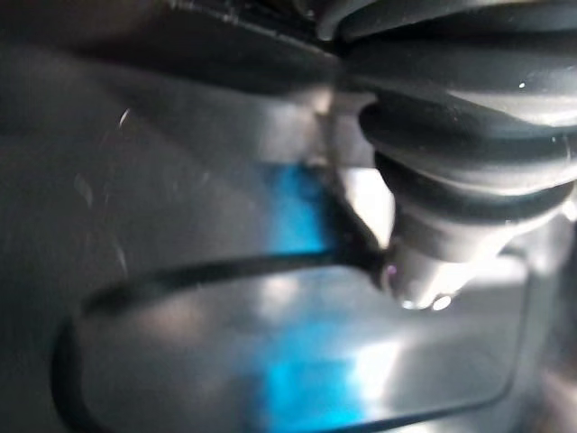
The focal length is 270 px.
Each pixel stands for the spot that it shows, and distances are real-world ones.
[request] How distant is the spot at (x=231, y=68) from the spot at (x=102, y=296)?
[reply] 7.8 centimeters.
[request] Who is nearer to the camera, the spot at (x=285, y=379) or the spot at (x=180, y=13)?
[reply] The spot at (x=180, y=13).
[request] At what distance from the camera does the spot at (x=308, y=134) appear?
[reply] 9.6 centimeters.
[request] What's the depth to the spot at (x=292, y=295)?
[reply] 10.4 centimeters.
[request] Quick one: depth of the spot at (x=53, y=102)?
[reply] 7.1 centimeters.
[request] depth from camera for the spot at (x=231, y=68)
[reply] 7.9 centimeters.
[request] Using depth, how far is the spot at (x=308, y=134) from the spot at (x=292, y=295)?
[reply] 6.0 centimeters.
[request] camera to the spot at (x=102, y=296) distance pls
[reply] 8.2 centimeters.
